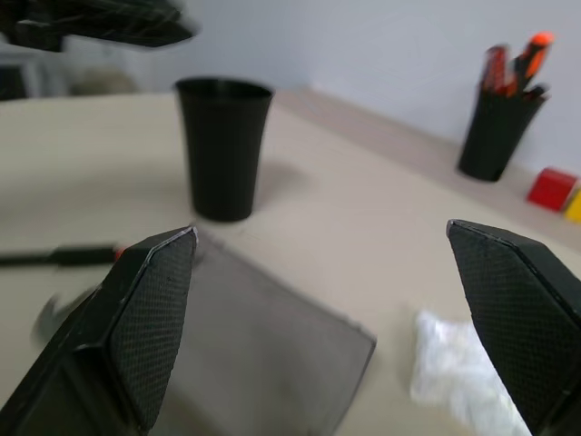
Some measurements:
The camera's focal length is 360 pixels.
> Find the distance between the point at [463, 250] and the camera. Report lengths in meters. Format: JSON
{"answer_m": 0.092}
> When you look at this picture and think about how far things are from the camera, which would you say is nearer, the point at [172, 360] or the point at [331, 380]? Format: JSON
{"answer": "point at [172, 360]"}
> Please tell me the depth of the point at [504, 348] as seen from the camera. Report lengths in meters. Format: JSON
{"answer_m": 0.074}
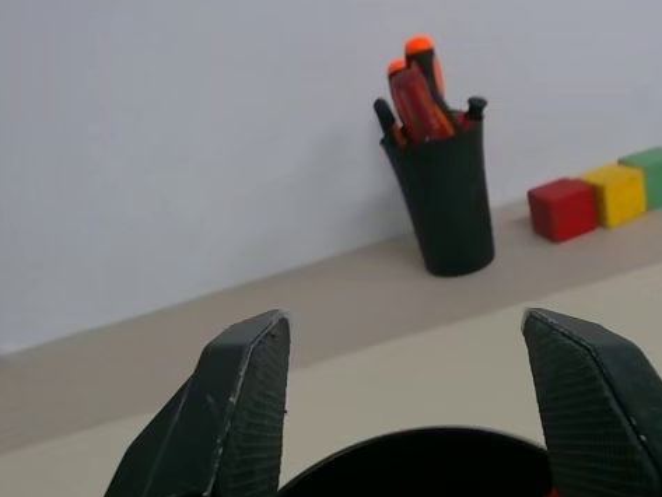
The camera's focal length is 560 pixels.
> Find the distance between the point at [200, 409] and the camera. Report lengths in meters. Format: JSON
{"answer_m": 0.067}
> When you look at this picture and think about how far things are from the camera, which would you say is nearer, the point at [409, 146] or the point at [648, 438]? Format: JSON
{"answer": "point at [648, 438]"}
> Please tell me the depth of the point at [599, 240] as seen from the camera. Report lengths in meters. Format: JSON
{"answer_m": 0.447}
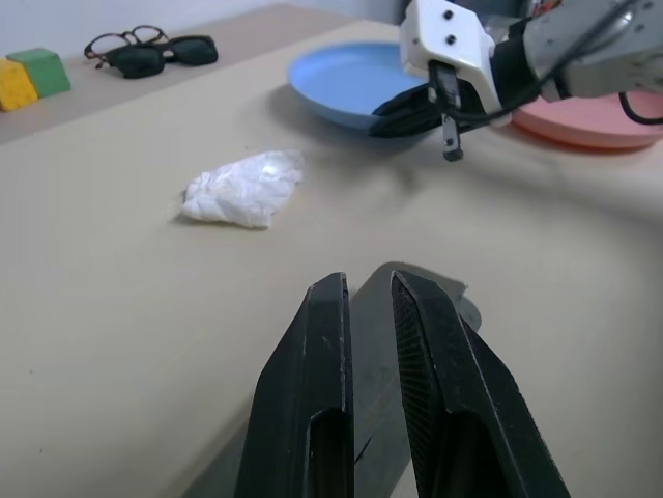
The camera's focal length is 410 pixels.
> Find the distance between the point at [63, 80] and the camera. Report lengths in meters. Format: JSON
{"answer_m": 0.473}
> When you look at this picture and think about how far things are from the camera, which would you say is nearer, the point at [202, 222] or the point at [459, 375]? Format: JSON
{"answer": "point at [459, 375]"}
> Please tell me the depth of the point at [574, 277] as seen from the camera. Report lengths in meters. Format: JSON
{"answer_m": 0.255}
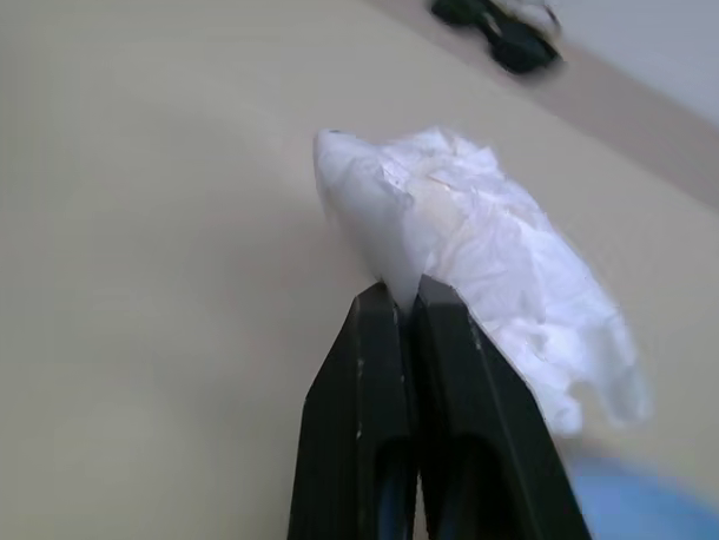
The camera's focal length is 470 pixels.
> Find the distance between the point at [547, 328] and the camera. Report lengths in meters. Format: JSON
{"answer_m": 0.124}
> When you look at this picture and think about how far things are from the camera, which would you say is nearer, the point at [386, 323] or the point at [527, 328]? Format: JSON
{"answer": "point at [386, 323]"}
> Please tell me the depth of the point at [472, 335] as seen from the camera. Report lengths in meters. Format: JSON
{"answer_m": 0.070}
